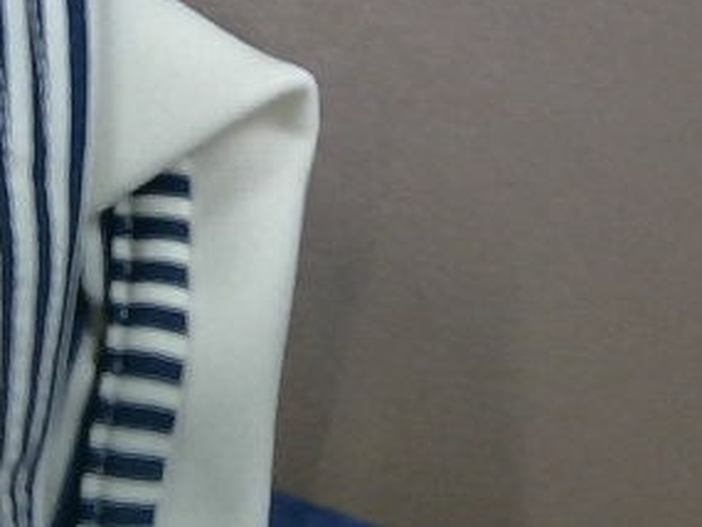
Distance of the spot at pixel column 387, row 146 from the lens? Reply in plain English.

By my estimate, the spot at pixel column 387, row 146 is 19.0 cm from the camera.

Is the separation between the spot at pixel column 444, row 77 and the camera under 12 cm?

No

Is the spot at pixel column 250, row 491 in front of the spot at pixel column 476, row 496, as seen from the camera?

Yes

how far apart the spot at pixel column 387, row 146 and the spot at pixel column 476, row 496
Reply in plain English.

The straight-line distance between the spot at pixel column 387, row 146 and the spot at pixel column 476, row 496 is 5.9 cm.

